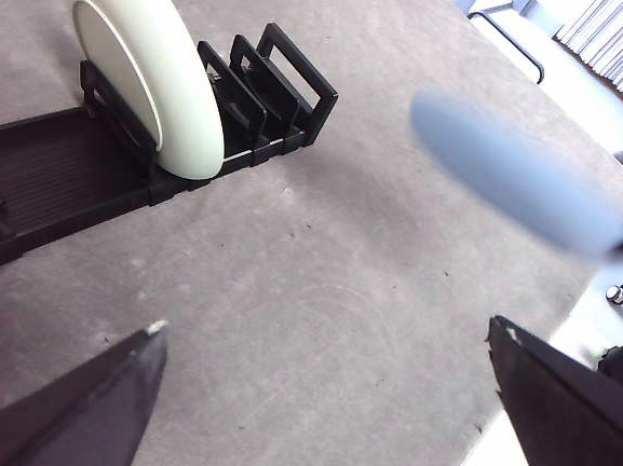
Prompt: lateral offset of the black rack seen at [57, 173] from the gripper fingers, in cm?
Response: Left: 23.4 cm

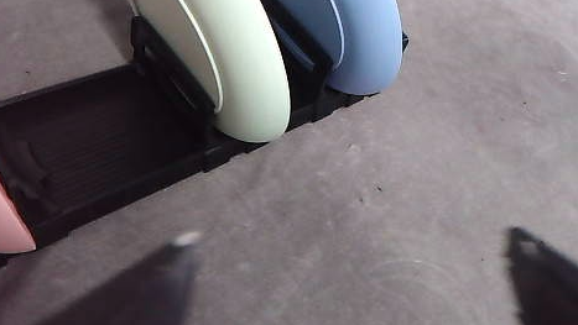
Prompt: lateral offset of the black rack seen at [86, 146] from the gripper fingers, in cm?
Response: Left: 20.3 cm

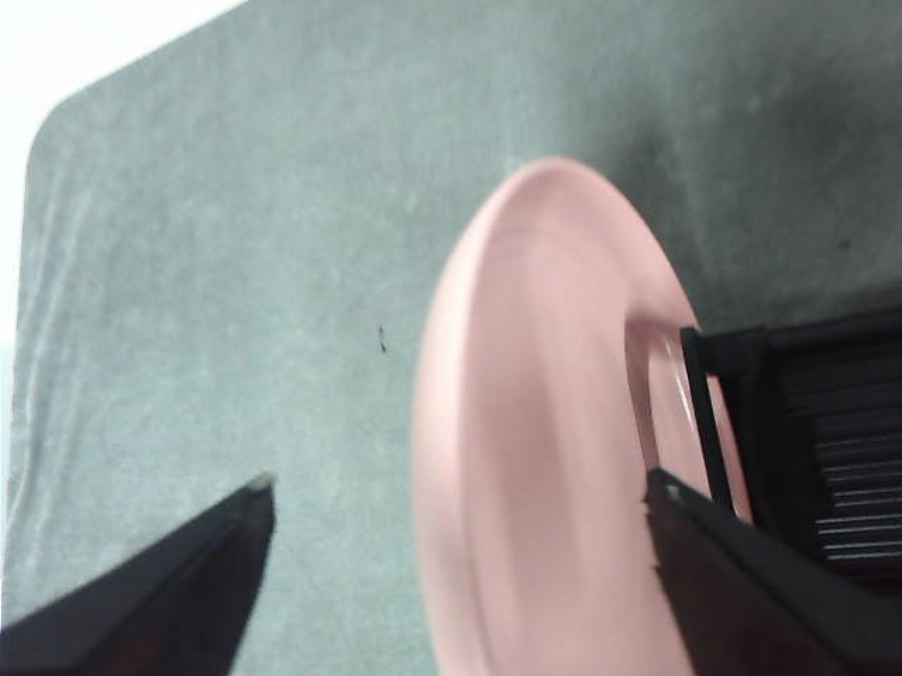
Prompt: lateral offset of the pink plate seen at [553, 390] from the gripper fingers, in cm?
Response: Right: 2.9 cm

